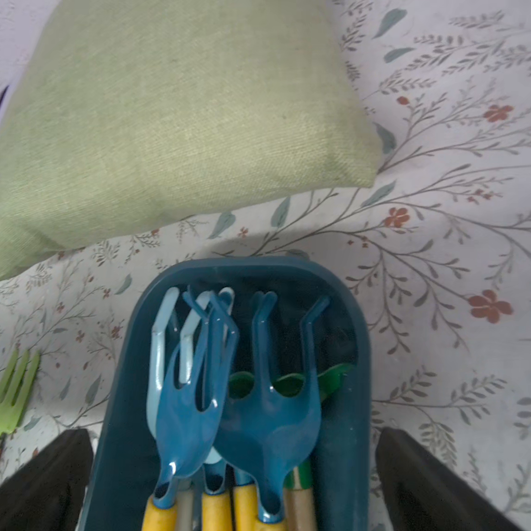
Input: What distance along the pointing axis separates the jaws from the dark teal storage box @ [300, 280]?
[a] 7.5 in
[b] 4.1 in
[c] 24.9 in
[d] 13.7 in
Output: b
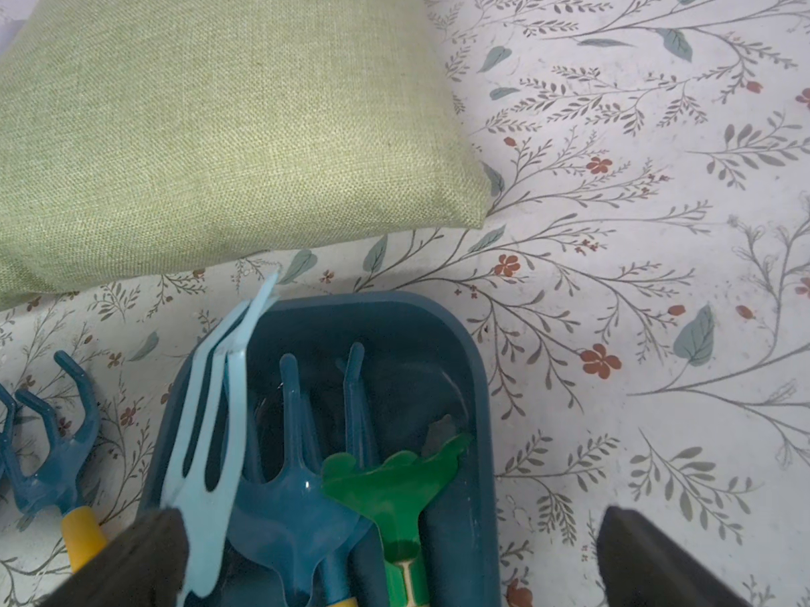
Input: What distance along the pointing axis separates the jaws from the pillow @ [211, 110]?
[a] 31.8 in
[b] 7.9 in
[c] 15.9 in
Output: b
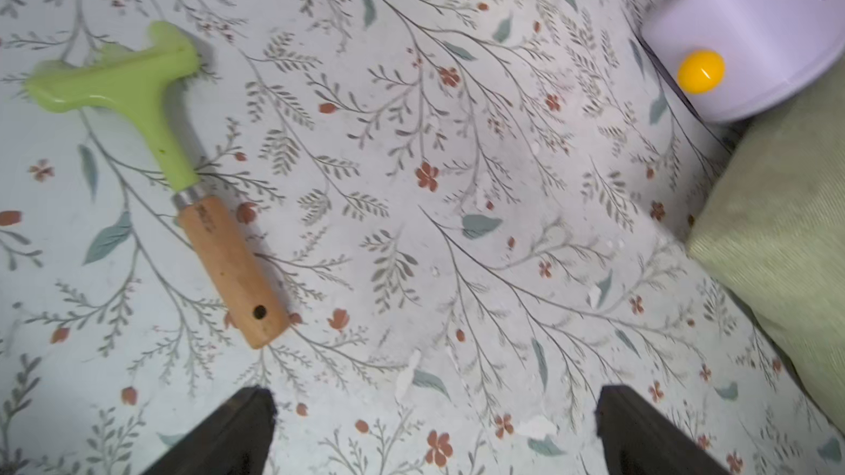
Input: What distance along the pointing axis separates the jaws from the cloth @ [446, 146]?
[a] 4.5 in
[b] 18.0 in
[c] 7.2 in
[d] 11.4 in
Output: c
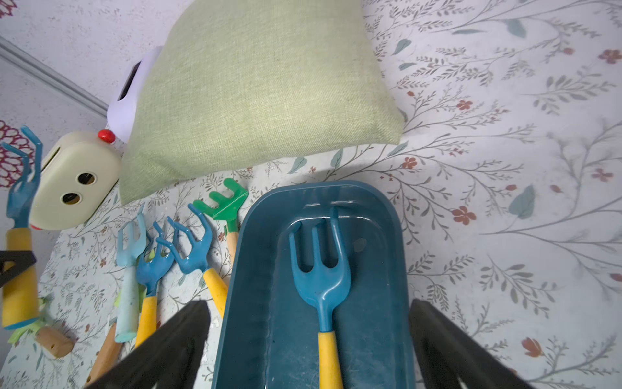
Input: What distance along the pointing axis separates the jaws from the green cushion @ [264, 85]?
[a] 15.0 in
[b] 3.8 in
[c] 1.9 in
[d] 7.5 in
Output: d
